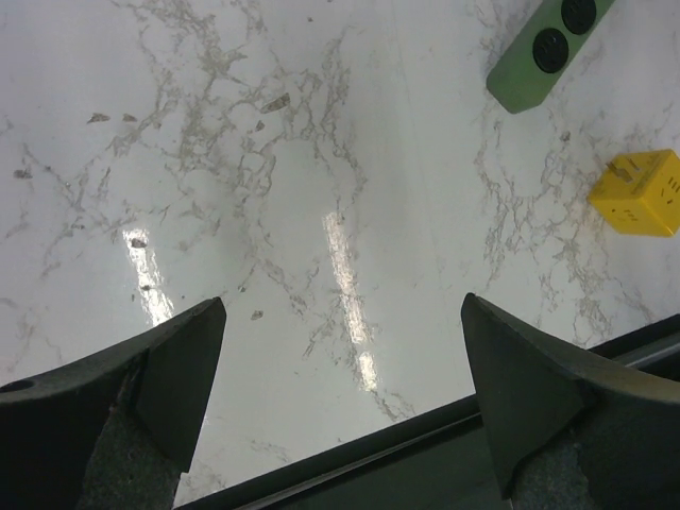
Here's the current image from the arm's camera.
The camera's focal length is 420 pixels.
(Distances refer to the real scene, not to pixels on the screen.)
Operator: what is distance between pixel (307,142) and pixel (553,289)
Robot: 28.8 centimeters
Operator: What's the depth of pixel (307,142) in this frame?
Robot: 33.4 centimeters
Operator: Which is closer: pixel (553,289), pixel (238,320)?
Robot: pixel (238,320)
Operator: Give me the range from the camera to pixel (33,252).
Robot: 28.7 centimeters
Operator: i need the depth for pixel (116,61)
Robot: 28.8 centimeters
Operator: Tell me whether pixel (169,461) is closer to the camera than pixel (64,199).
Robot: yes
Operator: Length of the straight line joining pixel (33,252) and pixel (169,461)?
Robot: 25.9 centimeters
